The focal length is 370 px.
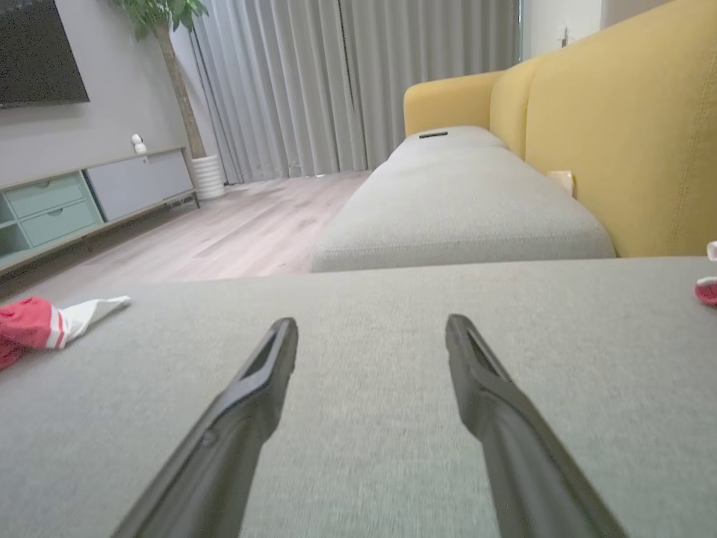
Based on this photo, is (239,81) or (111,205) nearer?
(111,205)

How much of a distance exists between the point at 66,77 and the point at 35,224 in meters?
1.129

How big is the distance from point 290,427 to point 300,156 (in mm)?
3995

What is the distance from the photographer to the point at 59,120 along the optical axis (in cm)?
243.2

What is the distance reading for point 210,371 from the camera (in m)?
0.302

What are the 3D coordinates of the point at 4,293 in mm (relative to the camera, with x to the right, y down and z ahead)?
(-1817, 122, 1859)

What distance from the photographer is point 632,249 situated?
1.968 ft

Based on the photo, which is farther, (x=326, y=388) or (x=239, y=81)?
(x=239, y=81)

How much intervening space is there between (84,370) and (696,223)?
0.772 metres

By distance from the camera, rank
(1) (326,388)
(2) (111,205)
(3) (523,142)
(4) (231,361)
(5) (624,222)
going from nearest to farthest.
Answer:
(1) (326,388), (4) (231,361), (5) (624,222), (3) (523,142), (2) (111,205)

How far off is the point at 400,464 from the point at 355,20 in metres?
3.946

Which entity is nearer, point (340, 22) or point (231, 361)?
point (231, 361)

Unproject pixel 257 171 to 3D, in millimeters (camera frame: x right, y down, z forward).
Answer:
(-1104, -1059, 4139)

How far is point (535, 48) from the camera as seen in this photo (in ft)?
8.643

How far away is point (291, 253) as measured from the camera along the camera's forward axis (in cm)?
176.8

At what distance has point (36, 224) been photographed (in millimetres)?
1911

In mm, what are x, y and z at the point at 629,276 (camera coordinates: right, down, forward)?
(272, 8, 359)

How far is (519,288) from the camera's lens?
359 millimetres

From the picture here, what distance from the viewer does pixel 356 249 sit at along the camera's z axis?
2.267ft

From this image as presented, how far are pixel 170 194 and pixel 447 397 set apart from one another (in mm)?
3079

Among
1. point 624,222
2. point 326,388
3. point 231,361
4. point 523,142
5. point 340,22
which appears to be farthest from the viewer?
point 340,22

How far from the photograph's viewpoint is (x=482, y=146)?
1573 mm

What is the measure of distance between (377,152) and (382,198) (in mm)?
3110
